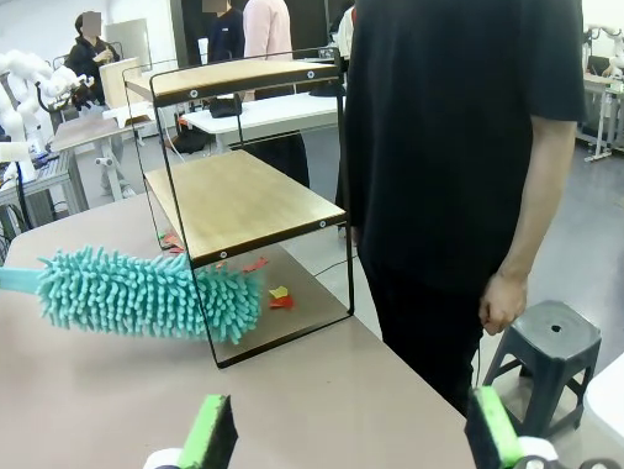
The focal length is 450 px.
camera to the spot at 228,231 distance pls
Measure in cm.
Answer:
Approximately 53.5 cm.
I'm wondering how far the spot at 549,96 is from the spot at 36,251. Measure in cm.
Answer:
109.1 cm or so.
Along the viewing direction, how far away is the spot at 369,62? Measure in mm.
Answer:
Roughly 671 mm from the viewpoint.
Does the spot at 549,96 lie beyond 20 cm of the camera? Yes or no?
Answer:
Yes
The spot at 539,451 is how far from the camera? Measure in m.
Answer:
About 0.093 m.
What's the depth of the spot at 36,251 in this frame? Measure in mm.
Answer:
Around 946 mm.
